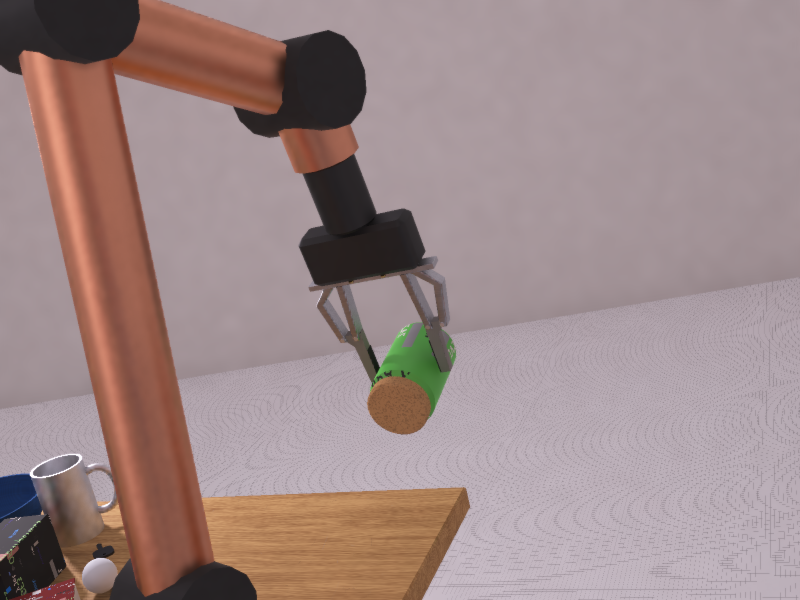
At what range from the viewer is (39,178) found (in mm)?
4741

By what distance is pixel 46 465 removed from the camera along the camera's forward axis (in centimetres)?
133.4

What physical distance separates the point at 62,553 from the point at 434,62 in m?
3.37

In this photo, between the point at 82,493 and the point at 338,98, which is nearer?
the point at 338,98

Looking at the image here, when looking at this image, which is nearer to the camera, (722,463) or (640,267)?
(722,463)

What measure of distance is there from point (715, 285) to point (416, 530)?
3.59 m

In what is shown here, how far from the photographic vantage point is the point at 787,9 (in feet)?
13.36

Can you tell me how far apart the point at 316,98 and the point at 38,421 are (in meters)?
4.35

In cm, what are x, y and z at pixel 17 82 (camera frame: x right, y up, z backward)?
(-174.9, 99.5, -461.6)

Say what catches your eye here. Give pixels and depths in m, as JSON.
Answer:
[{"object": "ball", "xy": [99, 575], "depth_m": 1.149}, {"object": "jar", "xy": [408, 382], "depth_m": 0.961}]

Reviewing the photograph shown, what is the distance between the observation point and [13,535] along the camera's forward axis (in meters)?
1.20

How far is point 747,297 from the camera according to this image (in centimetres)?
428.2

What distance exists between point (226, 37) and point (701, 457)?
2.55 m

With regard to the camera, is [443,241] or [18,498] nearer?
[18,498]

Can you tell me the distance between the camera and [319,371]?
459.5 cm

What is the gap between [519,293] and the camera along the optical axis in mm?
4581

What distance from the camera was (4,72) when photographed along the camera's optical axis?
4611 millimetres

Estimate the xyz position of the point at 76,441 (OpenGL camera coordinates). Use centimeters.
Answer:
(-141.4, -61.9, -441.2)
